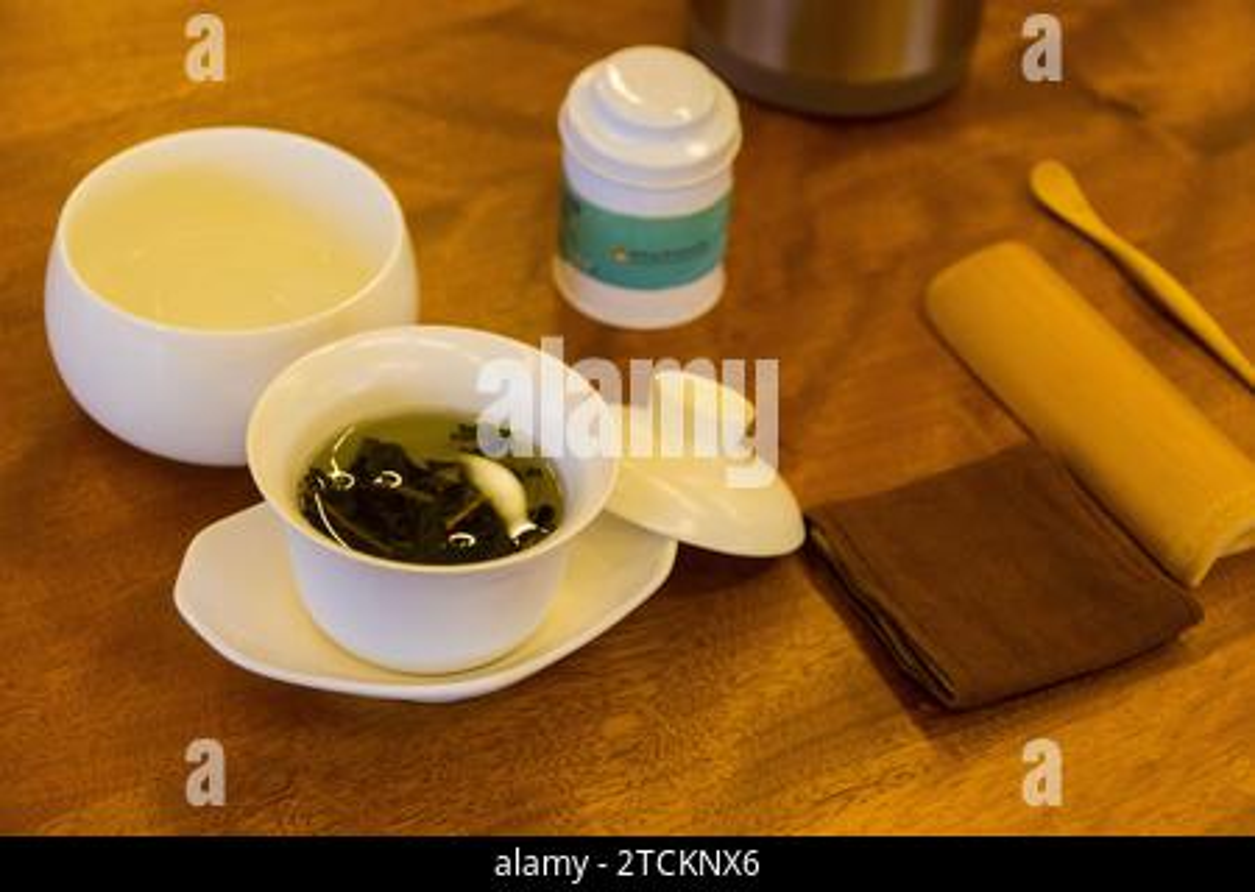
The white ceramic bowl at (x=218, y=363) is approximately 10 cm in width.
Edge to edge, the white jar spans 5 cm.
End to end, the brown folded napkin spans about 11 cm.
